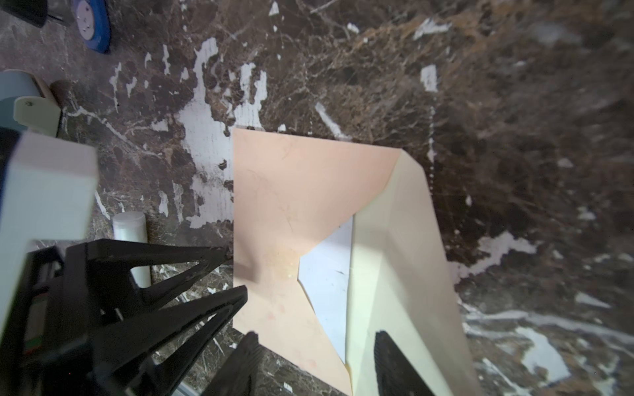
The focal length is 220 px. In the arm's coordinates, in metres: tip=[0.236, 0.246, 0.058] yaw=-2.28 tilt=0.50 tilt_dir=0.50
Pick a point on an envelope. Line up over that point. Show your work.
Envelope: pixel (307, 183)
Spot straight below the gripper: (348, 264)
Offset right in the image ≈ -0.031 m
Offset up in the image ≈ 0.043 m
Image right, in the arm's axes = (cos(yaw), sin(yaw)) = (cos(-2.28), sin(-2.28)) = (-0.651, -0.759)
Image up, in the arm's axes = (-sin(yaw), cos(yaw)) = (0.759, -0.651)
Move = offset right * image right + offset up * image up = -0.031 * (-0.651, -0.759) + 0.043 * (0.759, -0.651) = (0.053, -0.004) m
Target = tip + move = (0.236, 0.246) + (0.053, -0.004) = (0.289, 0.242) m
Length of the move = sqrt(0.053^2 + (-0.004)^2) = 0.053 m
Lined up before moving (within 0.02 m)? 0.053 >= 0.02, so no
